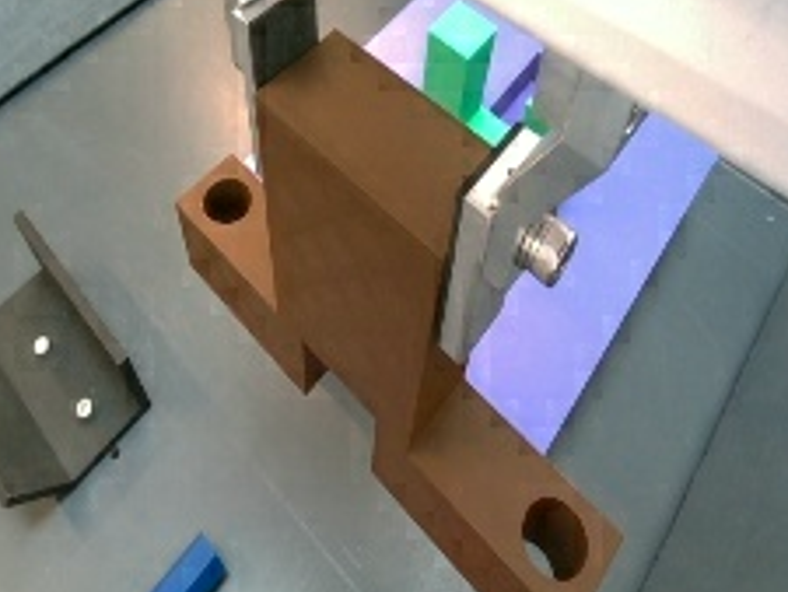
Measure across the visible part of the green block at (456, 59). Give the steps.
Real span: about 3.8 cm
Opposite edges: (427, 53), (489, 66)
Span in pixels = sqrt((489 - 427)^2 + (66 - 53)^2) = 63 px
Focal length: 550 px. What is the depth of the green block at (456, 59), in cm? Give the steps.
Depth = focal length * real span / span in pixels = 550 * 3.8 / 63 = 33.2 cm
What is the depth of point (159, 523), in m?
0.320
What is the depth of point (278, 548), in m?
0.314
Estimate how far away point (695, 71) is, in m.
0.061
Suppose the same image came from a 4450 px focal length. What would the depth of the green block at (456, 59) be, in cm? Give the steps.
Depth = focal length * real span / span in pixels = 4450 * 3.8 / 63 = 268.4 cm
